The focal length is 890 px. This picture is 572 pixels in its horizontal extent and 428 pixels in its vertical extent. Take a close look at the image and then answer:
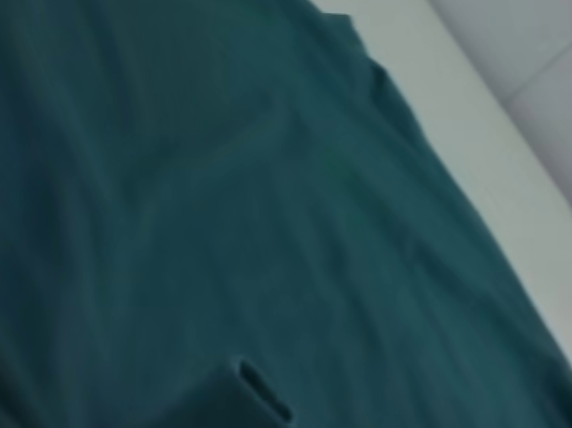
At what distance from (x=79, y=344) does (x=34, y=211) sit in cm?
5.9

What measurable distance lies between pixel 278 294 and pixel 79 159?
11.5cm

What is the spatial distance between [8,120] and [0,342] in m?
0.12

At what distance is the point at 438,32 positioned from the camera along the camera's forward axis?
107.3 cm

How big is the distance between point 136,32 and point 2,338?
25.6cm

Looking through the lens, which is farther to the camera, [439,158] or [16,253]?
[439,158]

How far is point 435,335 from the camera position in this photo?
20.20 inches

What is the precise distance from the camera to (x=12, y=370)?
278 mm

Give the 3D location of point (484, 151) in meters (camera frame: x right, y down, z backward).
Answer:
(0.195, -0.062, -0.872)

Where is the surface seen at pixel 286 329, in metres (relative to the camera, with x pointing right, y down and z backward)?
(0.000, 0.053, -0.409)

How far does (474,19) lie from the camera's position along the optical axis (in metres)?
1.13

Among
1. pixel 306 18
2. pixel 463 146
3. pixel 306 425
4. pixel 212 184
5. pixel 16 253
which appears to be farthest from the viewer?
pixel 463 146

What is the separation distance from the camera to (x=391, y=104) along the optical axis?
711mm

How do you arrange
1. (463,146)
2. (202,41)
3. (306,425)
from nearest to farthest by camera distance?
(306,425) < (202,41) < (463,146)

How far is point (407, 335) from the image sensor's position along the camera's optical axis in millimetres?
490

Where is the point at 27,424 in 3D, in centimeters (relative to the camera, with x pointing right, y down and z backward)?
(-7.7, 6.3, -27.0)

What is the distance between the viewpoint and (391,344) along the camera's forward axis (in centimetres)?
47.1

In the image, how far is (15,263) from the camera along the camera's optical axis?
30.9 centimetres

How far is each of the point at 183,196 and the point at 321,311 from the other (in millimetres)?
90

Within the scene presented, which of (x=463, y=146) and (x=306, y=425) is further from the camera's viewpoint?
(x=463, y=146)

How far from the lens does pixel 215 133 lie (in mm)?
484

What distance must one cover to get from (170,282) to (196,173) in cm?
8.9

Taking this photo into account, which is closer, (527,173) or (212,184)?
(212,184)
